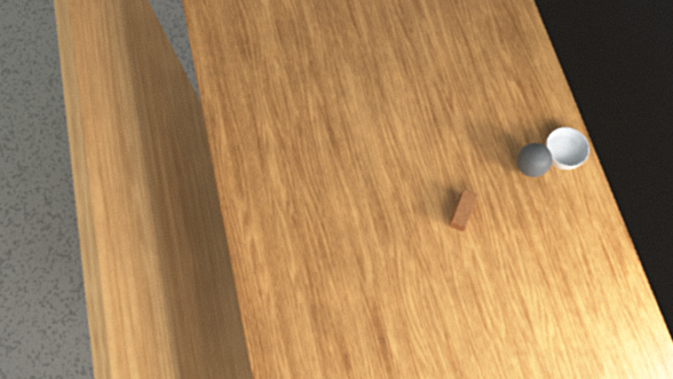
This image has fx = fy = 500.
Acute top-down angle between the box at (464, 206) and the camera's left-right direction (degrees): 67
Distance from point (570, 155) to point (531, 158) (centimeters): 11
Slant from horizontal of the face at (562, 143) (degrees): 0
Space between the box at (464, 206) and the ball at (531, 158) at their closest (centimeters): 9
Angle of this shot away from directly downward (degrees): 21
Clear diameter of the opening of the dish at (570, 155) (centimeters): 7
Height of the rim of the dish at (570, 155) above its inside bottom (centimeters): 2
